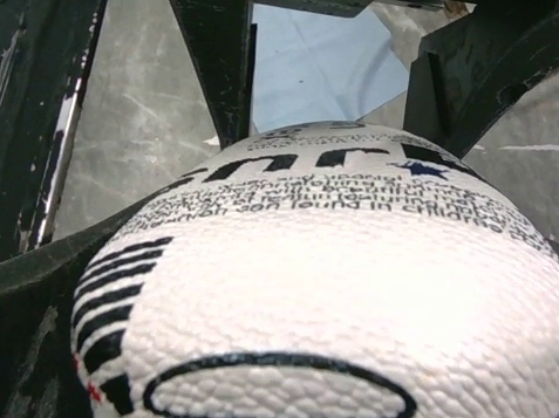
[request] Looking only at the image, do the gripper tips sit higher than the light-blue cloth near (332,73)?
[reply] No.
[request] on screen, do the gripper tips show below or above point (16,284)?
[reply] Above.
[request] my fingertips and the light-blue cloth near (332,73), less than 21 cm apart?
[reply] No.
